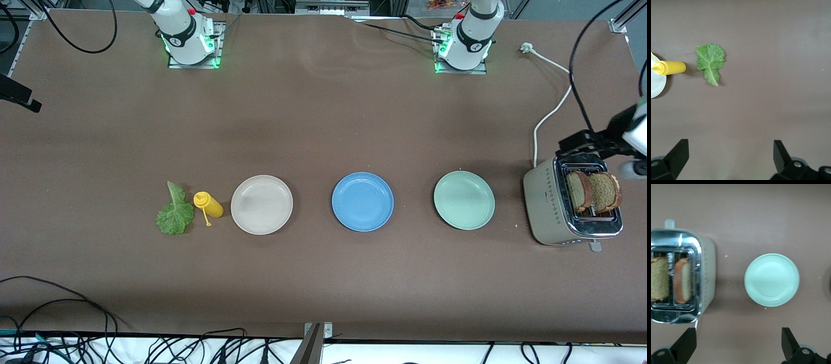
what depth is the pale green plate at (772, 279) at
(in cm) Digits only.
Answer: 54.6
Is pixel (750, 315) more distant from the camera than 80 centimeters? (Y/N)
Answer: N
Checking: how far is the pale green plate at (772, 279) from pixel (661, 311) (cm)? Digits only.
Answer: 37.0
how far away is pixel (788, 196) from the camera in this shot
(in cm) Digits only.
Answer: 50.9
Find the distance between pixel (661, 311) and the camera. (in cm) Digits only.
Answer: 39.2
what is distance of pixel (683, 216) to the camera
(in cm) Digits only.
Answer: 53.3
